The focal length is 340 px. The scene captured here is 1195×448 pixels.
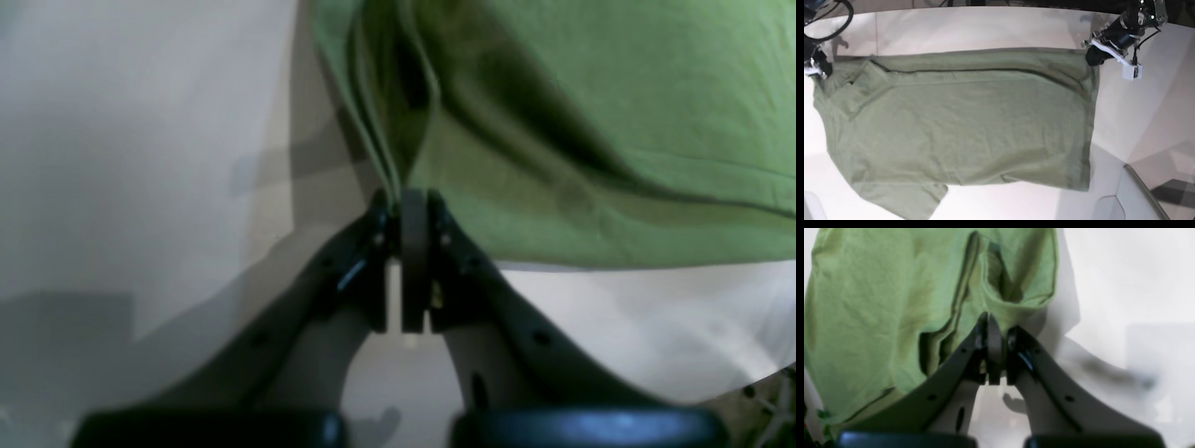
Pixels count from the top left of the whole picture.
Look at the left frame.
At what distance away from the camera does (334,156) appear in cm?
13.5

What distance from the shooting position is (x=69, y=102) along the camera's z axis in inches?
4.28

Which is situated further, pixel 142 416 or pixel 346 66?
pixel 346 66

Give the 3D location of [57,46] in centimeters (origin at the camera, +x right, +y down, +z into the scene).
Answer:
(-11.2, -5.8, 10.6)

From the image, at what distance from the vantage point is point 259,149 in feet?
0.421

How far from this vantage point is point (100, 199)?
113 millimetres

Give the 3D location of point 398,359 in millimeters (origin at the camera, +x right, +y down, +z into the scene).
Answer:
(-3, 58, 148)

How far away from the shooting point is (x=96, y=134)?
112 mm

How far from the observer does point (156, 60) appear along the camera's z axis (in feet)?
0.383

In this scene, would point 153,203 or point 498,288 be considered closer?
point 498,288

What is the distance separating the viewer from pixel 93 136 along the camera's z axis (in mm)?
112

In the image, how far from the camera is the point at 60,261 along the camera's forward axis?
4.35 inches

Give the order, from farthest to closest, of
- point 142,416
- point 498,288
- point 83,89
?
point 83,89, point 498,288, point 142,416

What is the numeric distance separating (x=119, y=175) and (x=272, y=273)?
6.1 cm

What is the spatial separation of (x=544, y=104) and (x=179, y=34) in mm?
152

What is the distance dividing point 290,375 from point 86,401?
4.32 inches

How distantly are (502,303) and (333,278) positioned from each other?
0.125 ft

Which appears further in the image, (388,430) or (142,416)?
(388,430)

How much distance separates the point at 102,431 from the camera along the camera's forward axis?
3.8cm

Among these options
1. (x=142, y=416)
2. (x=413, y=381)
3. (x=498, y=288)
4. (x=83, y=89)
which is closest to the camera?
(x=142, y=416)

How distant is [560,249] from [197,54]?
172mm

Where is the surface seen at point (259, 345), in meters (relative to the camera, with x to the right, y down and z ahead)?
(-0.026, 0.021, 0.061)

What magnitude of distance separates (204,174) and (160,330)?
58 mm
